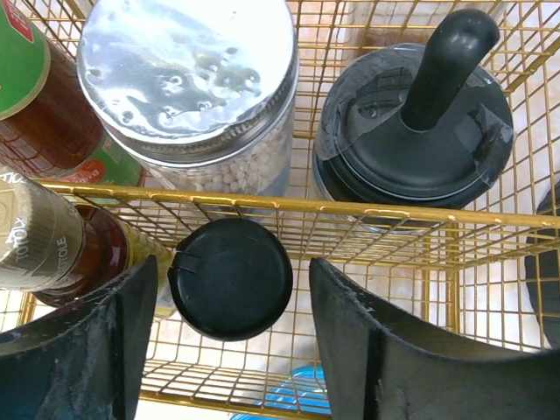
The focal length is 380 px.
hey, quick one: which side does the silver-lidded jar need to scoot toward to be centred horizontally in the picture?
Right

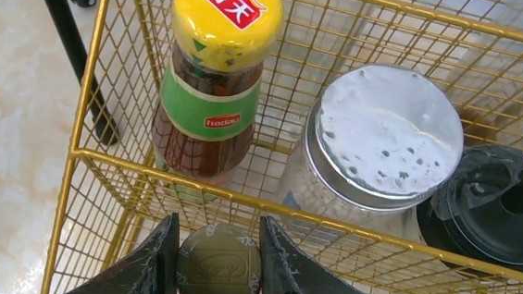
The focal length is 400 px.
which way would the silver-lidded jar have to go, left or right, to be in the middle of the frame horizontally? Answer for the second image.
Left

